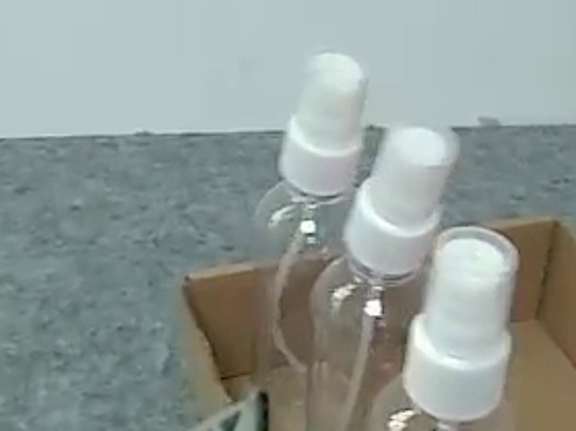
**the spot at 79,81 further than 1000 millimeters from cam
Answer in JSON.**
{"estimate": false}

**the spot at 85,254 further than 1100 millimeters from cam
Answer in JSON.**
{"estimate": false}

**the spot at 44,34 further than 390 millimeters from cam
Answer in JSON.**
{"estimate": true}

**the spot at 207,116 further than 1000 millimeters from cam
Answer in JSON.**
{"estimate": false}

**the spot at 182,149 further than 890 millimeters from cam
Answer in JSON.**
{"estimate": false}

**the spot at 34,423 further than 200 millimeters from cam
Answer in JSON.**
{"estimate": true}

